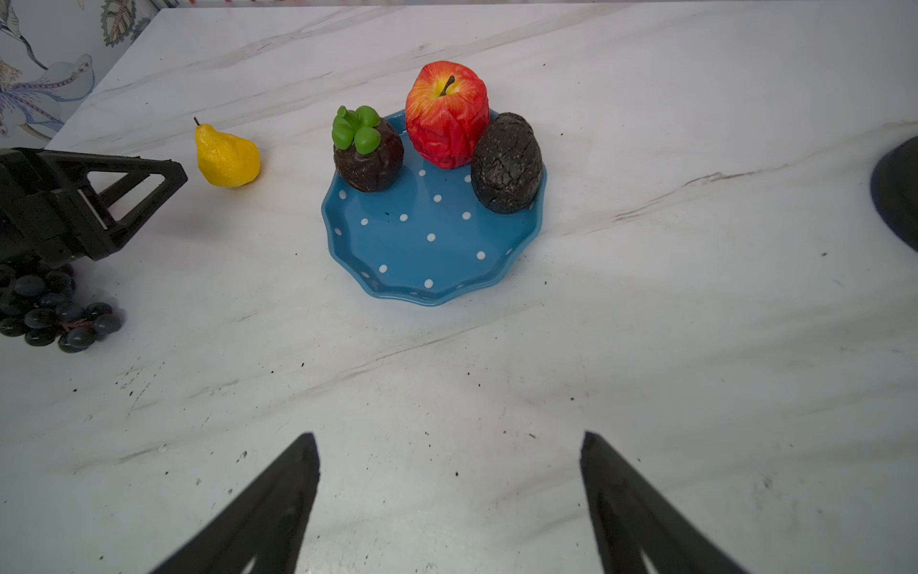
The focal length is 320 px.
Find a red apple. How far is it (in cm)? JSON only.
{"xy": [447, 112], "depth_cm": 24.4}
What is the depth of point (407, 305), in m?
0.270
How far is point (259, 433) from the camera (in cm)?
25.0
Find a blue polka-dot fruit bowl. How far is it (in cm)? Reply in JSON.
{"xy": [419, 242], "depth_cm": 27.9}
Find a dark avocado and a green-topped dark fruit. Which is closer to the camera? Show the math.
Dark avocado: pixel (508, 154), depth ≈ 23.0 cm
Green-topped dark fruit: pixel (365, 136), depth ≈ 25.6 cm
Comparison: 23.0 < 25.6
Closer to the camera: dark avocado
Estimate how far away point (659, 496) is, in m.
0.069
